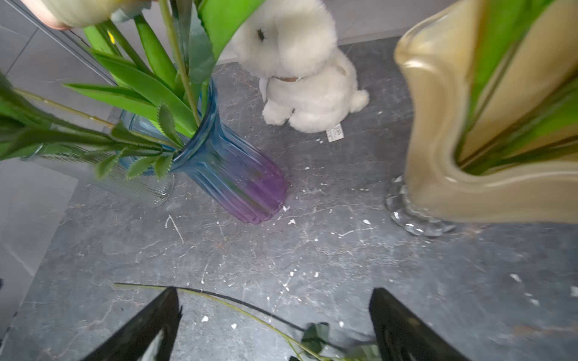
<question>The gripper tips — how far from the plush toy at (287, 50)?</question>
<answer>Estimated at 21 centimeters.</answer>
